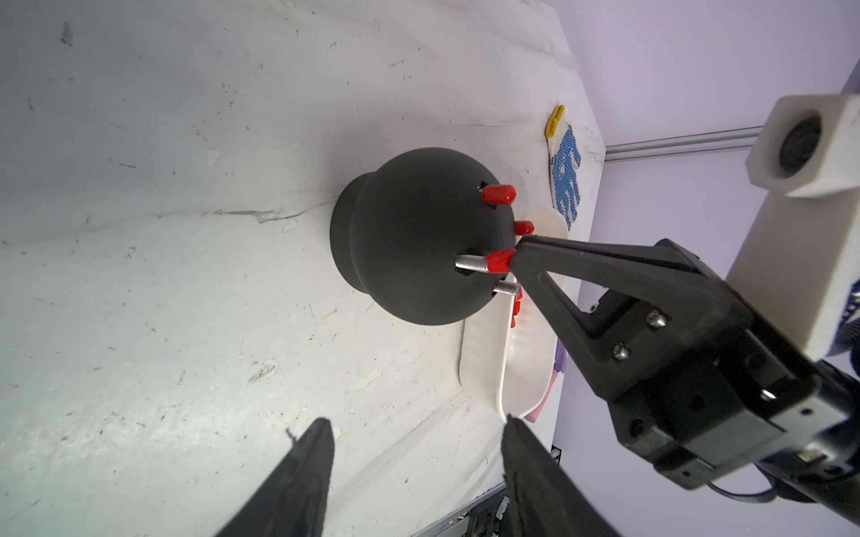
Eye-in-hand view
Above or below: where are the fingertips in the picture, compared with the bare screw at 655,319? below
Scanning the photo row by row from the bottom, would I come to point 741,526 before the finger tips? yes
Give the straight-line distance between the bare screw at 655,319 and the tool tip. 10.9 cm
